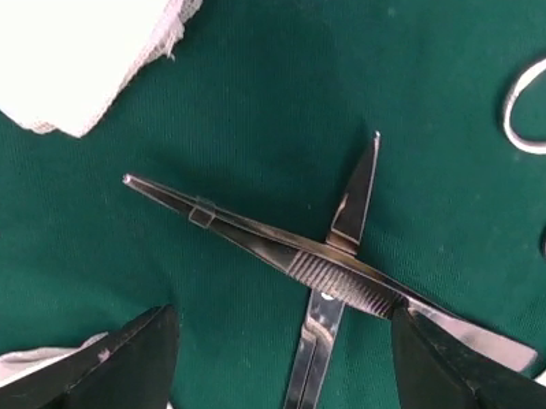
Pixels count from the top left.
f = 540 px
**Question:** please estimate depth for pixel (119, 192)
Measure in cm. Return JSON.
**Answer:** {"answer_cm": 14.0}

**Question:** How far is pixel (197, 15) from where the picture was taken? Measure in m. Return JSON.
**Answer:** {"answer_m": 0.121}

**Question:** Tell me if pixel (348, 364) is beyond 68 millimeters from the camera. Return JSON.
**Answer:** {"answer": true}

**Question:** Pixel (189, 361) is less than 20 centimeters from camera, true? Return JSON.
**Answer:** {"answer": true}

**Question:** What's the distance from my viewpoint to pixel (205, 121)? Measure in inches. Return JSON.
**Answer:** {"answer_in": 5.2}

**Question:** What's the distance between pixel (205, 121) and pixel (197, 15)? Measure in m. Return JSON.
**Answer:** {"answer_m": 0.023}

